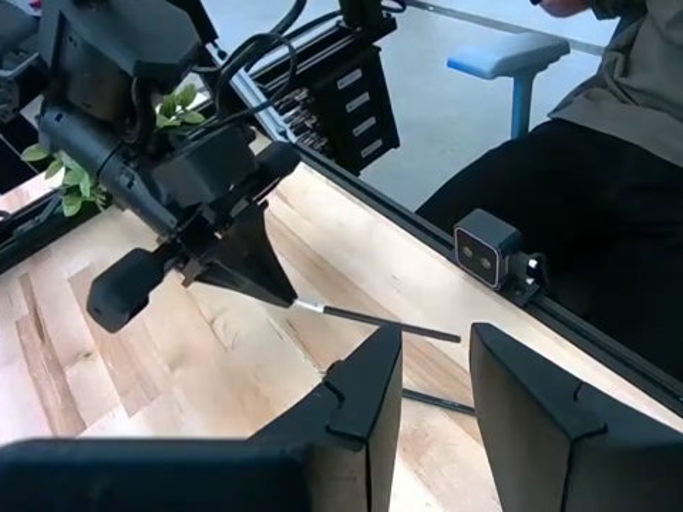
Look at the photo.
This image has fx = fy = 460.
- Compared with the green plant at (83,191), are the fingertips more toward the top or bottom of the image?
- bottom
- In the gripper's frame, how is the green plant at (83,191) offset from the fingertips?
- 30.2 centimeters left, 2.9 centimeters down and 32.3 centimeters forward
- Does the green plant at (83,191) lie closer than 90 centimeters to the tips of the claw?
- yes
